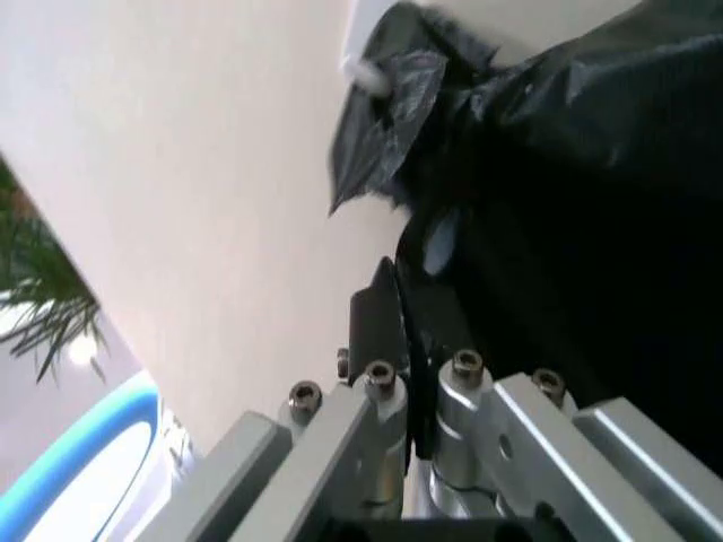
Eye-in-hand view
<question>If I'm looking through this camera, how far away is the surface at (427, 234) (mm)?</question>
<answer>That's 141mm.</answer>
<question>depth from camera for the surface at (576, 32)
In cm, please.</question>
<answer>I'd estimate 14.3cm.</answer>
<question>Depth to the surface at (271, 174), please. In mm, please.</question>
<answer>Maybe 290mm.</answer>
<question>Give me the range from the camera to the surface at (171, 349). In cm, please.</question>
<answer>56.2cm.</answer>
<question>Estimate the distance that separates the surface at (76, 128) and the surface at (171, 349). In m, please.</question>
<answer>I get 0.266m.</answer>
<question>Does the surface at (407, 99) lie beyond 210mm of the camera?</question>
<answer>No.</answer>
